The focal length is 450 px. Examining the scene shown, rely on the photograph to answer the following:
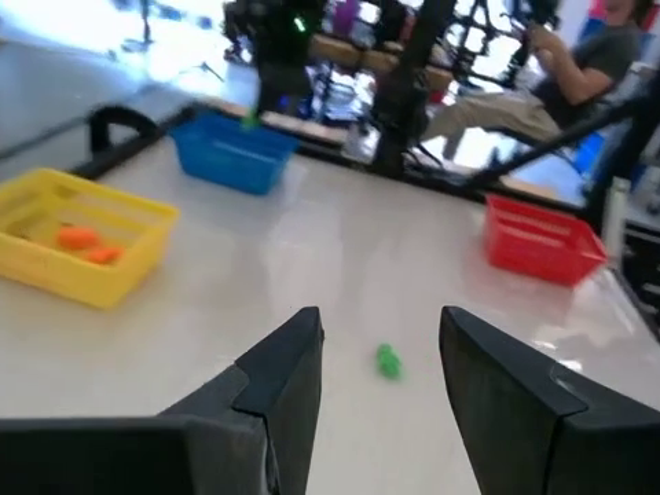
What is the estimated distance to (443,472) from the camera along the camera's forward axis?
339 mm

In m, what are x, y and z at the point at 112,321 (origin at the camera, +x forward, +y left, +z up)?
(0.392, 0.191, -0.065)

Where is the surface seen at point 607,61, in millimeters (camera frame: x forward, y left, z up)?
(1878, -1194, 802)

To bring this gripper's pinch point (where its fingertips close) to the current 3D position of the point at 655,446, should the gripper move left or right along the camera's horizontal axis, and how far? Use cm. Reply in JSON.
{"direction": "right", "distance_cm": 1.9}

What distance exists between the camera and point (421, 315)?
1.626 feet

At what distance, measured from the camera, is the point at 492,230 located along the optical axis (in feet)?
2.002

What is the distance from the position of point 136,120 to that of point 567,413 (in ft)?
2.434

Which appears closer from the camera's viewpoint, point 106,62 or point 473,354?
point 473,354

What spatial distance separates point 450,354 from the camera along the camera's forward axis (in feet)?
0.313

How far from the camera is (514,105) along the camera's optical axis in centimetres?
214.4

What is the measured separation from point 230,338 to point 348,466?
0.153 metres

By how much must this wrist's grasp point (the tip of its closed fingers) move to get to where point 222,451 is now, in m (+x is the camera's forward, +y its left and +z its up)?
(-0.065, 0.023, 0.000)

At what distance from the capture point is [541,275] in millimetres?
611

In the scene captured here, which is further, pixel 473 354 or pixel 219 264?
pixel 219 264

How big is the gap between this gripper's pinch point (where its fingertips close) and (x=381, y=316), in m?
0.376

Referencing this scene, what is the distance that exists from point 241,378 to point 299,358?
0.038ft

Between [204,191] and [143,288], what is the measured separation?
22.1 centimetres

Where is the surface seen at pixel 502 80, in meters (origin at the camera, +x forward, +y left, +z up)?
(2.229, -0.874, 0.845)

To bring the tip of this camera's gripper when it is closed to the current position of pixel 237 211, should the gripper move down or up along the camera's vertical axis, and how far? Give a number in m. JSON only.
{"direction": "up", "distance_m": 0.068}

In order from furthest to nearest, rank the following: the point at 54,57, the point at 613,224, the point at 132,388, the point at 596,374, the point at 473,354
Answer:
1. the point at 54,57
2. the point at 613,224
3. the point at 596,374
4. the point at 132,388
5. the point at 473,354

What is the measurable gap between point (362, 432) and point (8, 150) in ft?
8.166

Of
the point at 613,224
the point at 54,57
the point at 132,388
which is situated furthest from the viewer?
the point at 54,57

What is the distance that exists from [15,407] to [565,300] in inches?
23.84

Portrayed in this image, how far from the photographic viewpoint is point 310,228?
60.0 centimetres

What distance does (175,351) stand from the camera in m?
0.380

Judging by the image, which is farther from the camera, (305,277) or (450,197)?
(450,197)

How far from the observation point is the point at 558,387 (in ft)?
0.214
